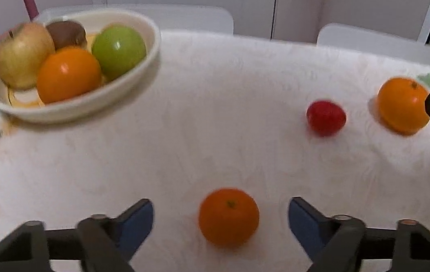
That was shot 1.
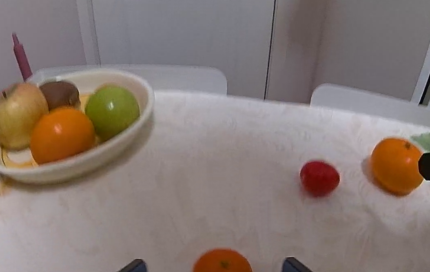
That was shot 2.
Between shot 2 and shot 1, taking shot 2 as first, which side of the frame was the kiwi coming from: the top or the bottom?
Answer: the bottom
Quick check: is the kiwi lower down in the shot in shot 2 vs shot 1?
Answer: yes
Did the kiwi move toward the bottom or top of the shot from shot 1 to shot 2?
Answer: bottom
